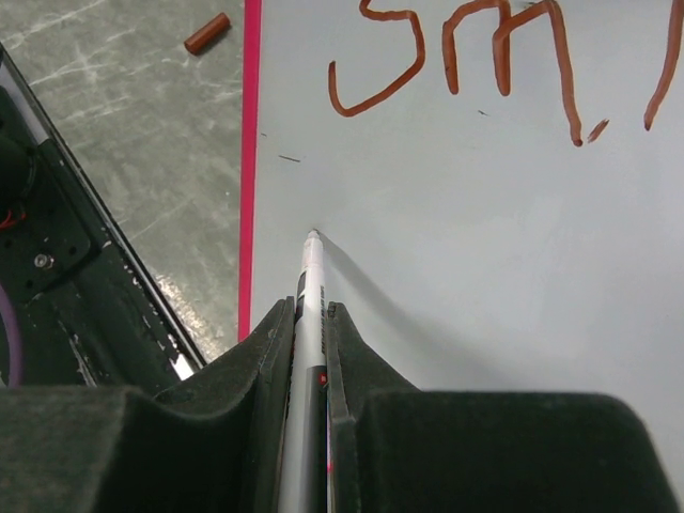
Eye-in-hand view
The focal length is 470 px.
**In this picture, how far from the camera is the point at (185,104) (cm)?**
It's about 36.7 centimeters away.

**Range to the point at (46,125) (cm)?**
The depth is 38.2 centimeters.

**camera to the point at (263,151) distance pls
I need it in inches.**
The camera is 7.2 inches from the point at (263,151).

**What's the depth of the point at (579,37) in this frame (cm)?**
It's 13.8 centimeters away.

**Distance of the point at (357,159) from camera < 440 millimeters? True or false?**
true

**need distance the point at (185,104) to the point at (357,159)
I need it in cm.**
Looks like 24.6 centimeters.

